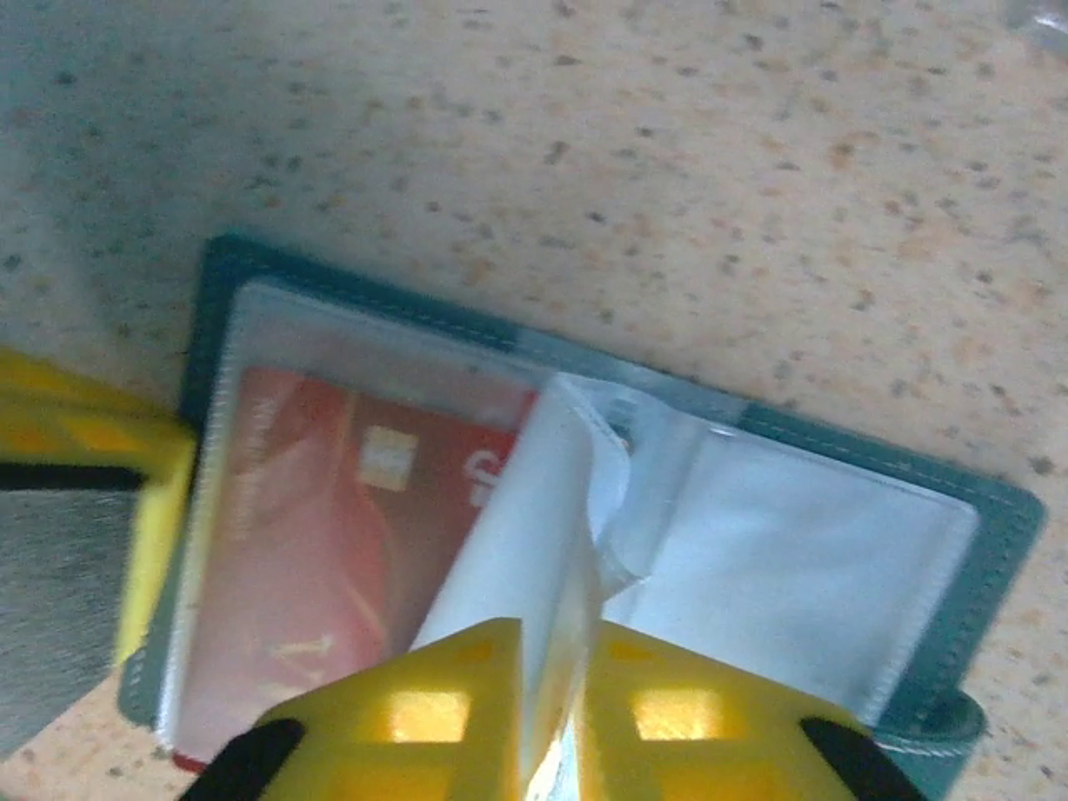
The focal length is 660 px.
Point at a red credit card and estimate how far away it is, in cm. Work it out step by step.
Position in the image: (354, 496)
Endpoints: (207, 560), (422, 617)
Size in pixels = √((422 - 207)² + (617 - 560)²) = 222 px
True size ≈ 4.3 cm
Distance from the camera = focal length × true size / size in pixels = 660 × 4.3 / 222 = 12.8 cm
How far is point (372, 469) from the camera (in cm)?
11.8
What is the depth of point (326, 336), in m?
0.118
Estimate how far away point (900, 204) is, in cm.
10.9
